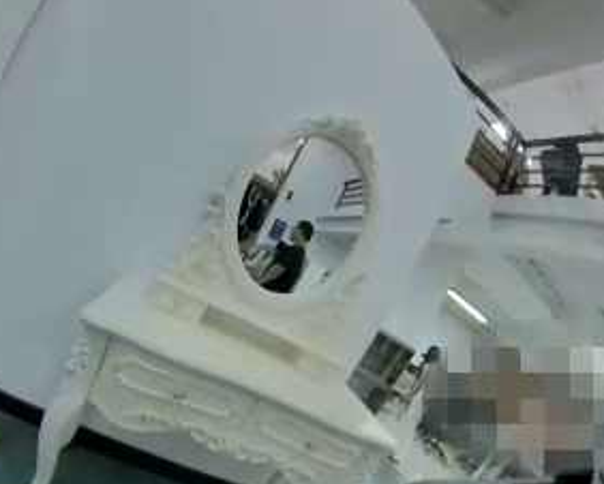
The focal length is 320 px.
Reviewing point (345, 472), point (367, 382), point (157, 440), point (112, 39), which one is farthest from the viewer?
point (367, 382)

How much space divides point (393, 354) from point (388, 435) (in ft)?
11.503

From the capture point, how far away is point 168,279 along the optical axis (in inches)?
36.00

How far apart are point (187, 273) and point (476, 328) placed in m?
5.547

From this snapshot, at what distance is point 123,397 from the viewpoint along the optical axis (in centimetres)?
60.2

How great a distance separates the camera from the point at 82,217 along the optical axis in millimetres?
924

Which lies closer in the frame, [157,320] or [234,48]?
[157,320]

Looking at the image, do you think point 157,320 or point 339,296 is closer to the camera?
point 157,320

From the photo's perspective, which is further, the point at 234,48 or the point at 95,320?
the point at 234,48

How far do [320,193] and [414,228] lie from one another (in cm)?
39.1

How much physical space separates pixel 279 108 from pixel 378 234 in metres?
0.549

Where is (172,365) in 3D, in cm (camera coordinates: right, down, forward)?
(-27.9, 27.0, 64.2)

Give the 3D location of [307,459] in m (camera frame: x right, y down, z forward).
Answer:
(0.051, 0.583, 0.781)

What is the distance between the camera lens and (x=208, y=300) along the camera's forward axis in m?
0.957

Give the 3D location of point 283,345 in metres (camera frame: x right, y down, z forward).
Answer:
(-0.050, 0.345, 1.071)

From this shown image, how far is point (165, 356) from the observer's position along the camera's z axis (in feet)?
2.058

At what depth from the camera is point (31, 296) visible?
0.861 metres

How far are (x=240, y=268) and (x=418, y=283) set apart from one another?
3.962 metres

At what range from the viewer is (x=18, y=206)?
0.844m

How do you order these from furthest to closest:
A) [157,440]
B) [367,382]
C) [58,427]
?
[367,382]
[157,440]
[58,427]

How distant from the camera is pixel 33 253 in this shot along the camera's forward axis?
86.4cm

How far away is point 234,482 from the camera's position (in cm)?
117.2

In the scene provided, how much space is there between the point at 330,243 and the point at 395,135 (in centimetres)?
45.9
